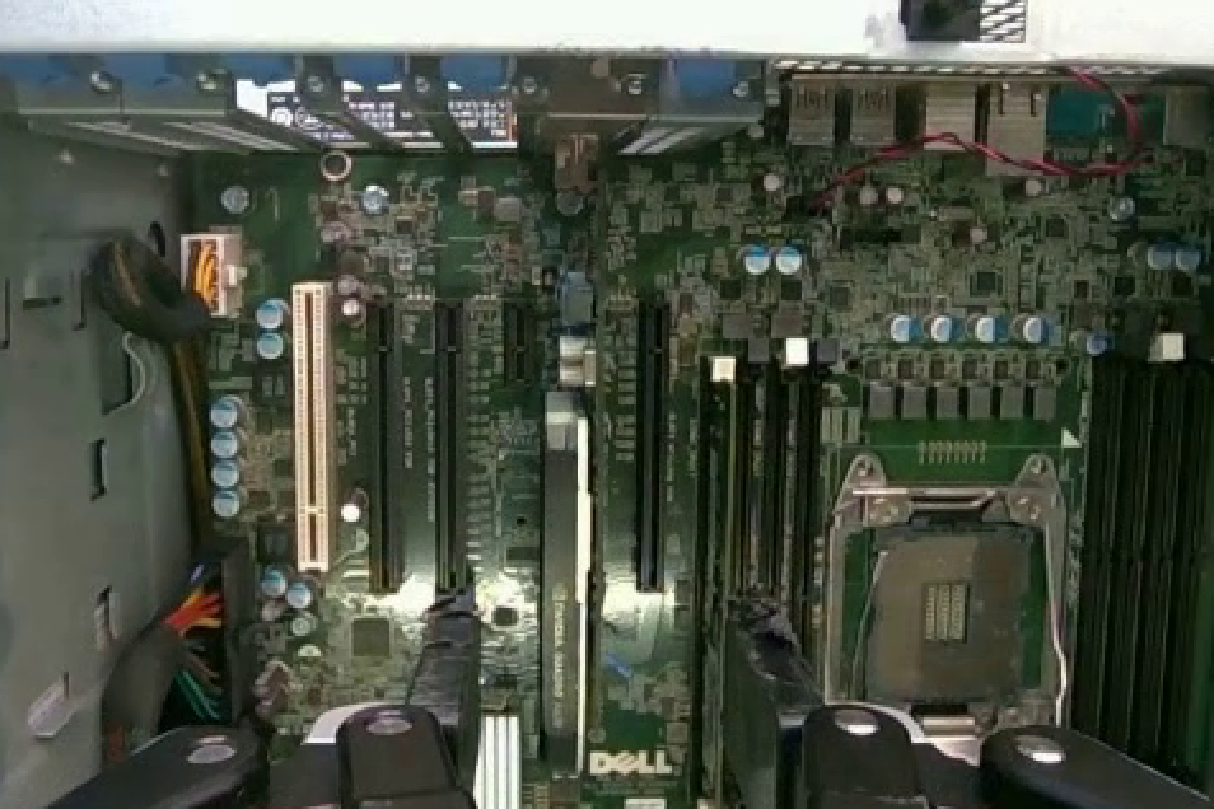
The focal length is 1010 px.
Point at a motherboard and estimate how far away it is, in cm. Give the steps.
Position in the image: (685, 400)
Opposite edges: (221, 530), (1133, 471)
Span in the image = √((1133 - 221)² + (530 - 471)²) = 914 px
Real span ≈ 28.7 cm
Depth = focal length × real span / span in the image = 1010 × 28.7 / 914 = 31.7 cm
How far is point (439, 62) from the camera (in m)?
0.189
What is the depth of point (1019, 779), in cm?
9.2
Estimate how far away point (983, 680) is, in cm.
31.9
